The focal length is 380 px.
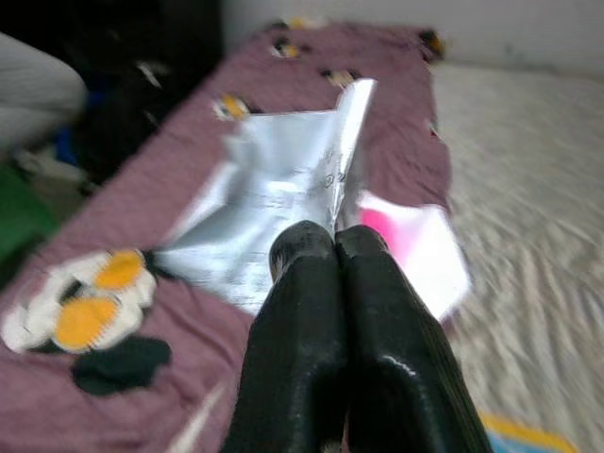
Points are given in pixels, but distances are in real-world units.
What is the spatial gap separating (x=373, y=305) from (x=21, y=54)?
105.5cm

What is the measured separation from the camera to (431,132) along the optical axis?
825 millimetres

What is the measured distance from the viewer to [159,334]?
433 mm

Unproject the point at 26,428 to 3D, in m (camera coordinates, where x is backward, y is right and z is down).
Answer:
(-0.353, -0.249, 0.184)

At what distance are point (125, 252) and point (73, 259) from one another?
71 millimetres

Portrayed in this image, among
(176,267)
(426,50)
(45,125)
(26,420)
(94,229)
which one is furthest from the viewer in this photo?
(426,50)

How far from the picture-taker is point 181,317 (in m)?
0.450

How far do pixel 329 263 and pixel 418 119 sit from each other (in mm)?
864

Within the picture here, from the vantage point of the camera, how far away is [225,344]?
0.415 meters

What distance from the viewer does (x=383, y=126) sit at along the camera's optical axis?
33.04 inches

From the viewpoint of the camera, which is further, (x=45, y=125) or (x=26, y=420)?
(x=45, y=125)

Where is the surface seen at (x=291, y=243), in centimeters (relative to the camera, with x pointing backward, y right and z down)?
(-8.8, -0.2, 0.4)

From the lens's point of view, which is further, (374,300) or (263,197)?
(263,197)

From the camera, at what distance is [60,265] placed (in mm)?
528

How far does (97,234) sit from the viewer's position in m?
0.573

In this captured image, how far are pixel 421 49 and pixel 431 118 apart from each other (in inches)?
16.14

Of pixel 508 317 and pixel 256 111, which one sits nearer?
pixel 508 317

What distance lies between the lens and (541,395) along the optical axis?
16.58 inches

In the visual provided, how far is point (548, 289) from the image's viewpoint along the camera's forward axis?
535 millimetres

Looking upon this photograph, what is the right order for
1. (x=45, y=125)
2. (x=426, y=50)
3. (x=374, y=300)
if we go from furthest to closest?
(x=426, y=50) → (x=45, y=125) → (x=374, y=300)

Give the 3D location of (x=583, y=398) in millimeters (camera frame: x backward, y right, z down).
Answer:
(-420, 305, 187)

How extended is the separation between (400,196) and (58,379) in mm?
531

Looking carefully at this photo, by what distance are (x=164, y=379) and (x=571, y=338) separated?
47.8 cm
